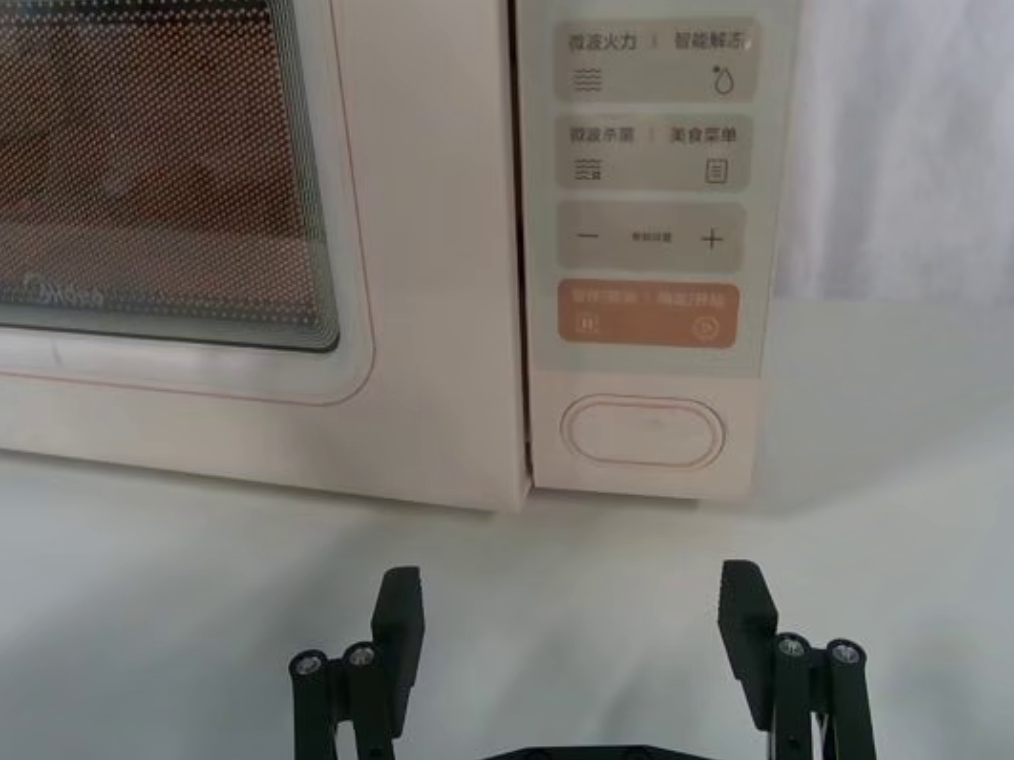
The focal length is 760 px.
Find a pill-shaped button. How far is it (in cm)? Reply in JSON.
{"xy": [642, 436], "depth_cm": 26.9}
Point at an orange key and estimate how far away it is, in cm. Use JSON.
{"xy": [650, 314], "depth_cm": 24.8}
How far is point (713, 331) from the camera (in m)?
0.247
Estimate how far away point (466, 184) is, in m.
0.240
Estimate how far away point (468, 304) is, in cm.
25.9
